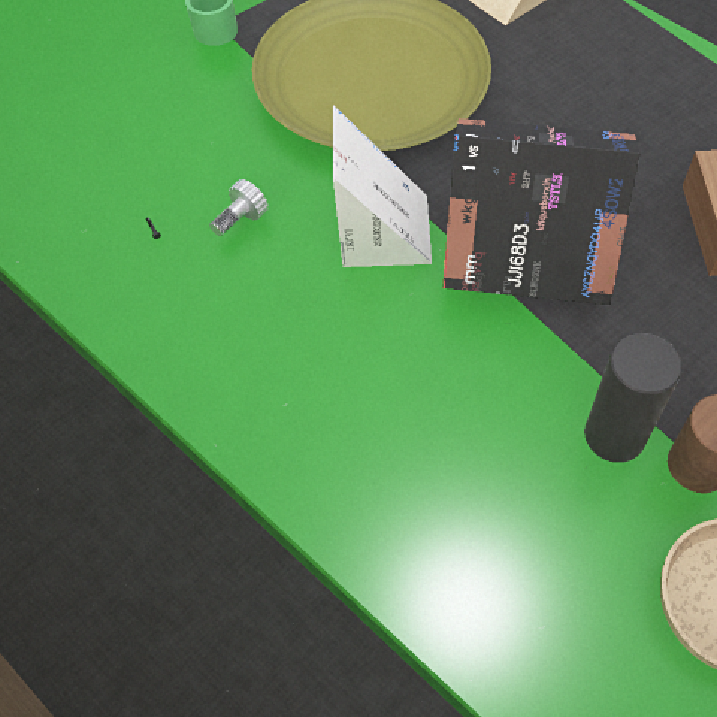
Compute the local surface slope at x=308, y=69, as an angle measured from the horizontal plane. 0°
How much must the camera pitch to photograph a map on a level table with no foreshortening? 31°
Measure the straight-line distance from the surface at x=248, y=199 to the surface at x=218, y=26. 193 mm
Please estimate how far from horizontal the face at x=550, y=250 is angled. 63°
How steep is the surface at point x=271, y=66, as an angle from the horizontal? 26°
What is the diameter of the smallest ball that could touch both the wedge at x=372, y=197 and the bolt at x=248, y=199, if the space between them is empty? 51 mm
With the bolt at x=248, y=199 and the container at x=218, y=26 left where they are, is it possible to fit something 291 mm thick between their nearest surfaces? no
